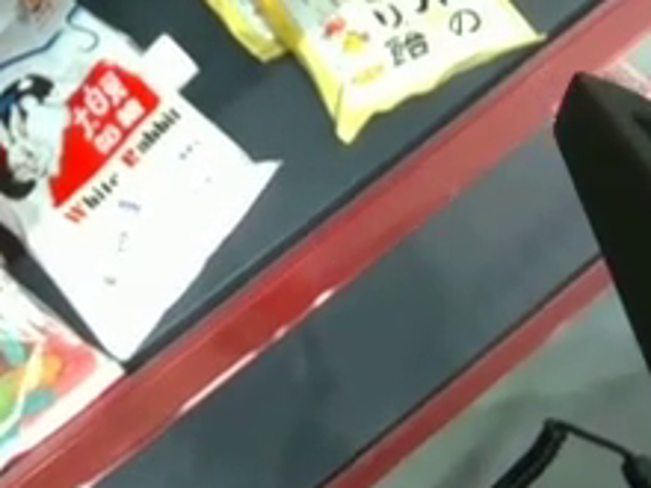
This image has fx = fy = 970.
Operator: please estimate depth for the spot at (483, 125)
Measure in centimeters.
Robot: 59.4 cm
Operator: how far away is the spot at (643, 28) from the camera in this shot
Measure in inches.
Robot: 25.7 in
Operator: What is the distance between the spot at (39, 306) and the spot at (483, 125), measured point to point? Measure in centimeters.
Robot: 27.7 cm
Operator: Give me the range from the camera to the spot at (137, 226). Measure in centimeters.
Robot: 52.1 cm
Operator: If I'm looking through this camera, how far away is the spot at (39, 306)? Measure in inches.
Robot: 19.9 in
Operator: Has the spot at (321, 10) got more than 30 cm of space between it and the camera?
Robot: Yes
